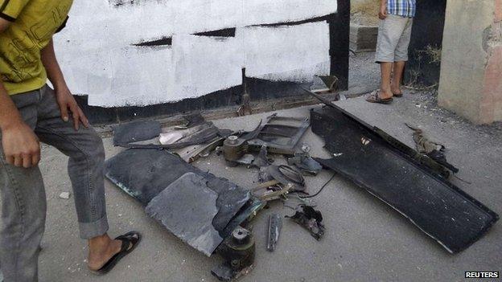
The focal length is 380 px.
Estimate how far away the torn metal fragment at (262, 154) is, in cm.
343.9
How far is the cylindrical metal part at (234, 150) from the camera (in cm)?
344.7
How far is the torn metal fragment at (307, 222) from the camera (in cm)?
263.5
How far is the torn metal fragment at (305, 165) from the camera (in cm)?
333.0
